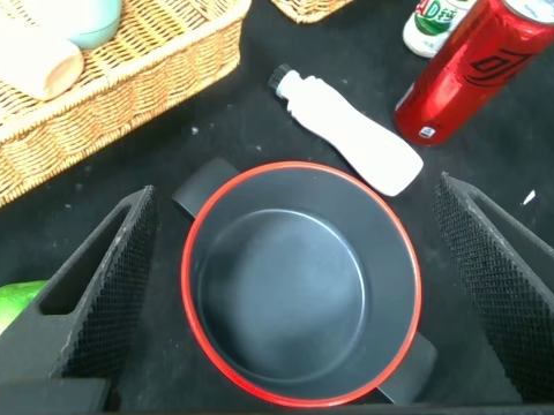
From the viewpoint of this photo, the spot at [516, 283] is 3 inches away.
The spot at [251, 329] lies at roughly 11 inches from the camera.
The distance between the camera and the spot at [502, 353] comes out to 4 inches.
